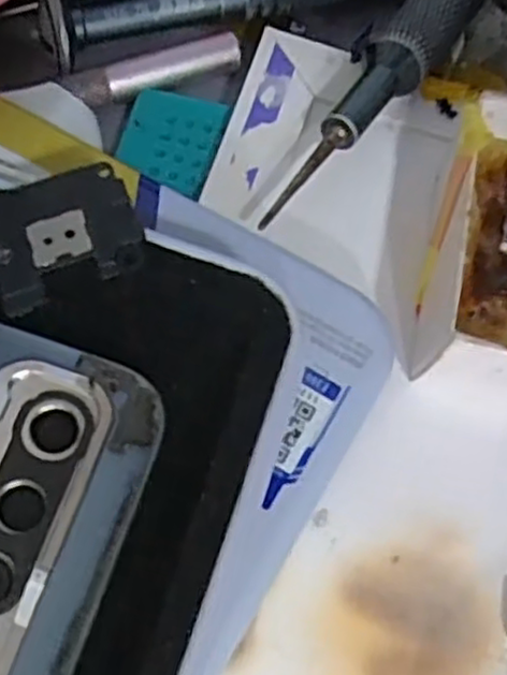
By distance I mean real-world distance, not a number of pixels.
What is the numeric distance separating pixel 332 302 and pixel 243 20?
73 mm

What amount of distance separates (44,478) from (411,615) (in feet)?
0.188

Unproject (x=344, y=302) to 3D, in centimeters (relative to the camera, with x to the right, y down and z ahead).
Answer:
(1.4, -0.5, 12.0)

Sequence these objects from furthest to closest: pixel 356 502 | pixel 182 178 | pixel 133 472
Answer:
pixel 182 178
pixel 356 502
pixel 133 472

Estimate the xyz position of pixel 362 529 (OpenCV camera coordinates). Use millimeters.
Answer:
(16, 29, 115)

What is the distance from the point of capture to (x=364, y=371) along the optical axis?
0.116 m

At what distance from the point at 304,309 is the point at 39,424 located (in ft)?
0.148

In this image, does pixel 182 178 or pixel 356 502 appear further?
pixel 182 178

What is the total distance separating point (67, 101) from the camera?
141 mm

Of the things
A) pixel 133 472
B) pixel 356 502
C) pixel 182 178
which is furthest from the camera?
pixel 182 178

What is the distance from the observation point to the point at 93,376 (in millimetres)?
100

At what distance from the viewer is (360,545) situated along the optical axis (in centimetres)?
11.4

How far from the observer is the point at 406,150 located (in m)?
0.148

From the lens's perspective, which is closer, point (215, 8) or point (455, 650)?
point (455, 650)

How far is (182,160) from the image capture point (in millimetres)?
143

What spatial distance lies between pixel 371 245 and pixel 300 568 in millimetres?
59

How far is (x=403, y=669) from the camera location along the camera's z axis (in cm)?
10.8

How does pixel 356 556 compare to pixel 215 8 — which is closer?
pixel 356 556

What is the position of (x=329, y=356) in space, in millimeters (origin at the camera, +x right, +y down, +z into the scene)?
(11, 3, 116)

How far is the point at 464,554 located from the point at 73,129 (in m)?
0.101

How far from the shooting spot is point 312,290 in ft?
0.395

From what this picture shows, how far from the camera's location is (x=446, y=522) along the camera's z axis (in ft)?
0.388

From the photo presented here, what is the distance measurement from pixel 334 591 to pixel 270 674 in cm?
1.5
